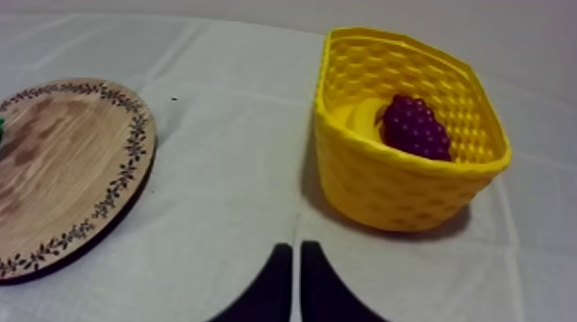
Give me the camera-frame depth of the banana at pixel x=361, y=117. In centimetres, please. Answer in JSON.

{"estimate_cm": 41.3}

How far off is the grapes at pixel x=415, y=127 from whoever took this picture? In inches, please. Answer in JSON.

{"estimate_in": 15.2}

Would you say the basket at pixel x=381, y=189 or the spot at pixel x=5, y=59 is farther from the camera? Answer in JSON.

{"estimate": "spot at pixel x=5, y=59"}

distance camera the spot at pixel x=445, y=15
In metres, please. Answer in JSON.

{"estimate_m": 0.575}

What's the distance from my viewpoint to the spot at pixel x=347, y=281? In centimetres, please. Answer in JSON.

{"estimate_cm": 29.2}

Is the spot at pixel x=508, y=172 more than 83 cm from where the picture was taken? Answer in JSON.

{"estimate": false}

